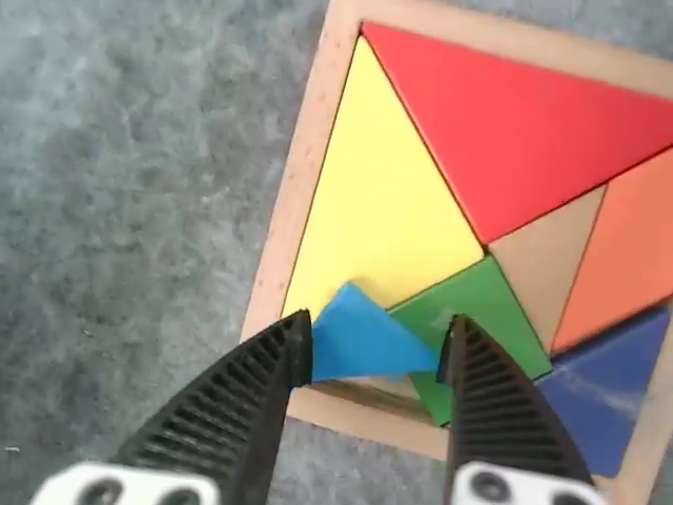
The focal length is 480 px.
measured distance pixel 460,433 to the blue triangle near 359,338:
48mm
the blue triangle near 359,338 distance from lens:
131mm
pixel 461,279 range from camera:
131mm
the tray near 299,190 depth estimate:
135mm
est. distance the tray near 299,190 to pixel 504,154:
57mm
depth difference (pixel 596,407 farther than pixel 460,433):
45mm
